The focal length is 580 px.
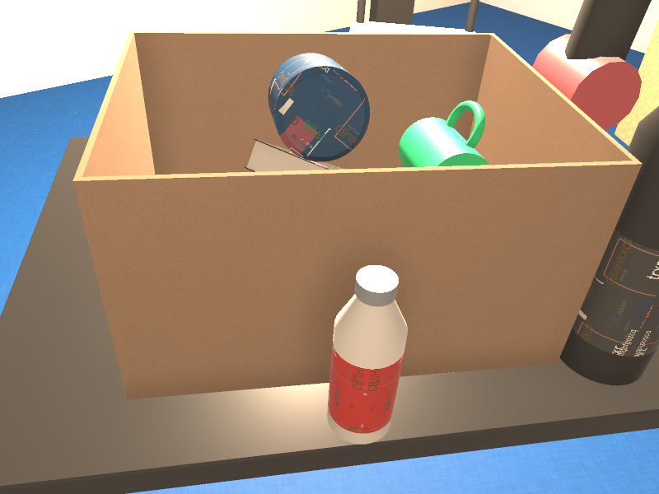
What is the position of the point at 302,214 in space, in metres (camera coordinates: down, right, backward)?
(-0.023, -0.019, -0.415)

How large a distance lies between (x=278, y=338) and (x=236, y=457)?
0.099m

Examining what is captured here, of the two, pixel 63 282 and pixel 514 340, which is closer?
pixel 514 340

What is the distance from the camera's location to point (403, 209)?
0.425m

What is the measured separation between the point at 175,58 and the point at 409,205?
0.347 metres

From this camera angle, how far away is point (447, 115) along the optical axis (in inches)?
28.20

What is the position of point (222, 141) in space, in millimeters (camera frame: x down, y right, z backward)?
(-126, -127, -693)

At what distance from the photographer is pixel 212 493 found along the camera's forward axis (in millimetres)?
1125

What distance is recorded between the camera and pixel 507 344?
21.13 inches

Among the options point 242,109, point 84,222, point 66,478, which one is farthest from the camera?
point 242,109

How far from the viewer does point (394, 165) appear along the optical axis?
0.749 metres

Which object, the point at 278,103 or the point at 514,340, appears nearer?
the point at 278,103

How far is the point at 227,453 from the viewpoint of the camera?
0.471m

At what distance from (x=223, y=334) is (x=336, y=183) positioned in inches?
6.46

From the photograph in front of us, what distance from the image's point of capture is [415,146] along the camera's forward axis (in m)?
0.619

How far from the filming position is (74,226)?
2.297ft

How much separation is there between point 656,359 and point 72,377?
0.556 metres
